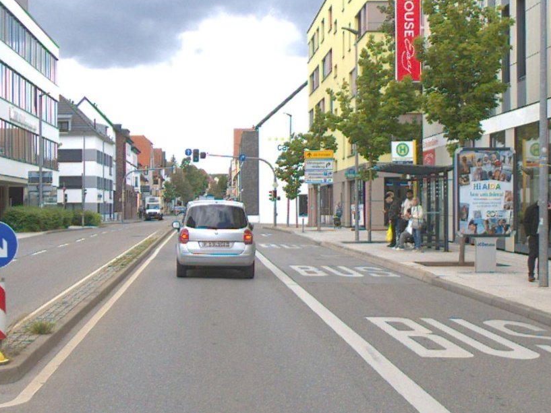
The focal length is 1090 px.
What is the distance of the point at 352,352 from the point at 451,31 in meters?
15.7

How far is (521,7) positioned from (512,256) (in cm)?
697

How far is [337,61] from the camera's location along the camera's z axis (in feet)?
241

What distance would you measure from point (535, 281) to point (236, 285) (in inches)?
222

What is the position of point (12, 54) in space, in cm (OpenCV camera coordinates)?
(-1823, -1004, 7487)

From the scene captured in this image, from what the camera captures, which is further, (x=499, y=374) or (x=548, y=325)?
(x=548, y=325)

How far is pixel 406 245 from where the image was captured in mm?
34743

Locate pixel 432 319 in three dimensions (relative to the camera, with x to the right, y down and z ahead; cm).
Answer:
(217, 149, 1509)

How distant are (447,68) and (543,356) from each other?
15219 millimetres

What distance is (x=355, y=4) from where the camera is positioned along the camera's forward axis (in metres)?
63.9

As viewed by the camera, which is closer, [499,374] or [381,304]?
[499,374]

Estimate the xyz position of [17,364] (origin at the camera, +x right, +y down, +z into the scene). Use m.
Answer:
(-2.24, 1.31, 9.41)

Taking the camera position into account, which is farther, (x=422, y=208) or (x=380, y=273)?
(x=422, y=208)

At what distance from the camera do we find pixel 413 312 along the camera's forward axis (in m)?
16.0

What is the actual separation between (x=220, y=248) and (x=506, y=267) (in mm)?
6893

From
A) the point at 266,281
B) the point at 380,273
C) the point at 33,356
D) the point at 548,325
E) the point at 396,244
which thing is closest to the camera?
the point at 33,356

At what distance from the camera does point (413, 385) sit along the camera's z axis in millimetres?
9474

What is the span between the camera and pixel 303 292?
62.7ft

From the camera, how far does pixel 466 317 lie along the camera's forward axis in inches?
611

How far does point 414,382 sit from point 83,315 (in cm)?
580

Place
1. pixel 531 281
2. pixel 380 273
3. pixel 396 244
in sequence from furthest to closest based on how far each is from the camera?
pixel 396 244
pixel 380 273
pixel 531 281

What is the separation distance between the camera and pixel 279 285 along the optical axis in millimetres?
20687

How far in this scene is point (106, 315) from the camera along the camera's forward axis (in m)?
14.7
